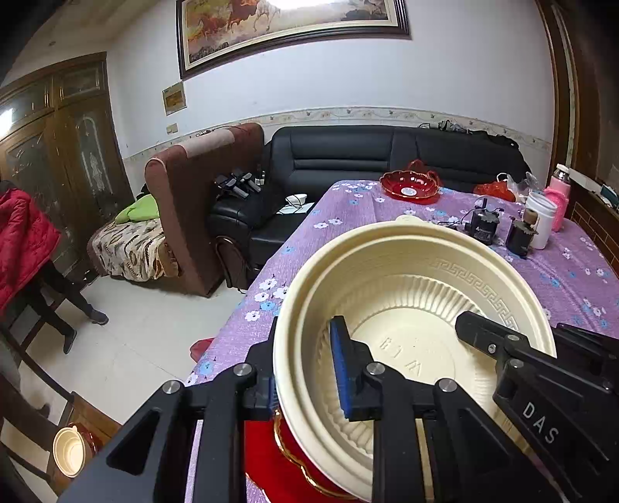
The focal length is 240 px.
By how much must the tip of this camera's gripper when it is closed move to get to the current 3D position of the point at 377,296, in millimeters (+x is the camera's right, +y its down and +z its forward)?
(43, -13, 12)

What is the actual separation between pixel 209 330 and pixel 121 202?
2.37 metres

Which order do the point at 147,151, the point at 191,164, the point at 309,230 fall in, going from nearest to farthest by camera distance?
1. the point at 309,230
2. the point at 191,164
3. the point at 147,151

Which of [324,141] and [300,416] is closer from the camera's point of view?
[300,416]

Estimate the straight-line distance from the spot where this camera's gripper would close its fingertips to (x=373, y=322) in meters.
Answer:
0.04

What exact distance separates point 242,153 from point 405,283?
156.7 cm

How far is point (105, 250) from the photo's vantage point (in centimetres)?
148.6

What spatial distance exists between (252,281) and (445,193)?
3.848 ft

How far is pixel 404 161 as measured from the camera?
125.6cm

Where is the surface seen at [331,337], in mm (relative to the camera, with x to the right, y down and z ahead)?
(10, 34, 103)

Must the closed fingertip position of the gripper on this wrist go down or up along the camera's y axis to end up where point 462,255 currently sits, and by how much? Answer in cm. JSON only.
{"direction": "up", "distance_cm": 3.8}

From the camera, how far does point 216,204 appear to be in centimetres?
122.2

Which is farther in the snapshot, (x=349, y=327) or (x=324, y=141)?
(x=324, y=141)

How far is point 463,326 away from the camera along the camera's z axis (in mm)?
120

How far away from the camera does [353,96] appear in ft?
4.42

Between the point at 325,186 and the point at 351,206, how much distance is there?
0.93 metres

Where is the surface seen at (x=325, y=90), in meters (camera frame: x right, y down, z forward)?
(0.120, -1.208, 1.367)

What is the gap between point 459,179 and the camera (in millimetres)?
1195

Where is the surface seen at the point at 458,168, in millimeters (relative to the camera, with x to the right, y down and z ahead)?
(929, -577, 1183)

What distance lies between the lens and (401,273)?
143mm

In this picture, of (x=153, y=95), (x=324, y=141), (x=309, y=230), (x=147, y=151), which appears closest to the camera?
(x=309, y=230)

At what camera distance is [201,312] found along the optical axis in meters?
1.35

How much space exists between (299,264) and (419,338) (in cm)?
25.5

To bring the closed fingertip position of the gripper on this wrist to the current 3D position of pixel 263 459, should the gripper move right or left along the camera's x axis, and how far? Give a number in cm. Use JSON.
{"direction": "left", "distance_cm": 3.5}

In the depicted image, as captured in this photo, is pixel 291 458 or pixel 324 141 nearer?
pixel 291 458

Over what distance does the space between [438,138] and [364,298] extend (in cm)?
152.7

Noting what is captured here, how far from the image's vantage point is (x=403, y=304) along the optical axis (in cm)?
14.4
